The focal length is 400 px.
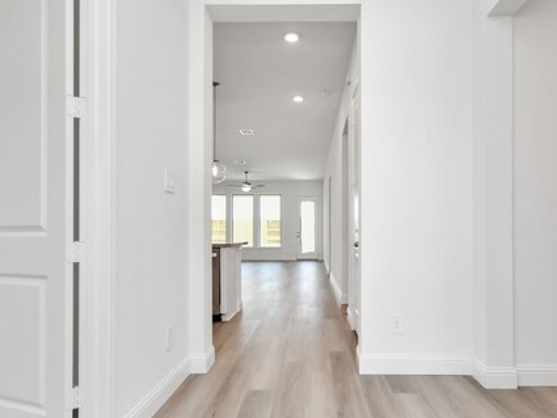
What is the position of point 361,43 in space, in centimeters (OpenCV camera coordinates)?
(56, -111, 274)

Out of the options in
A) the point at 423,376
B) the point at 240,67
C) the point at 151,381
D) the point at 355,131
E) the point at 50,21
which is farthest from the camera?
the point at 240,67

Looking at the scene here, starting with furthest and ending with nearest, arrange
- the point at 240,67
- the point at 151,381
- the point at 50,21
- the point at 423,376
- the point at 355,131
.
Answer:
the point at 240,67
the point at 355,131
the point at 423,376
the point at 151,381
the point at 50,21

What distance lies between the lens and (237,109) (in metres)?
5.77

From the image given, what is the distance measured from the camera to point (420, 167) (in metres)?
2.64

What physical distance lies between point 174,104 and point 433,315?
2.13m

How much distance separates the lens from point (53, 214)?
1681mm

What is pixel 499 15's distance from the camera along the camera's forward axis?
2414mm

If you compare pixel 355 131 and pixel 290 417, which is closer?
pixel 290 417

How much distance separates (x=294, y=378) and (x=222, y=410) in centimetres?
60

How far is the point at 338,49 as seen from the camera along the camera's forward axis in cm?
385

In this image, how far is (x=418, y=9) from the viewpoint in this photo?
268 cm

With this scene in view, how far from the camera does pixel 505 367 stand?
233 cm

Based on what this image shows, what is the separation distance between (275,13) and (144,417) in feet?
8.60

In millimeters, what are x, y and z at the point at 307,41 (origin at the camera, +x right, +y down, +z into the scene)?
(274, -1509, 3722)

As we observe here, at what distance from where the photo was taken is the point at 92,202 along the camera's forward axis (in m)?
1.69

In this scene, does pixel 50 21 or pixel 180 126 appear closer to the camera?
pixel 50 21

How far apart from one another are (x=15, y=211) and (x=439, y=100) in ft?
8.01

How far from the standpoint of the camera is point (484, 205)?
2.44m

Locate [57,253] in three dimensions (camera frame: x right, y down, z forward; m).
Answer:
(-0.86, 0.18, 1.66)

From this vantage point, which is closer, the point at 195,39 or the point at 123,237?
the point at 123,237

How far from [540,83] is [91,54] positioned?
248 cm

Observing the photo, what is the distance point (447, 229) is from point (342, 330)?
1668mm
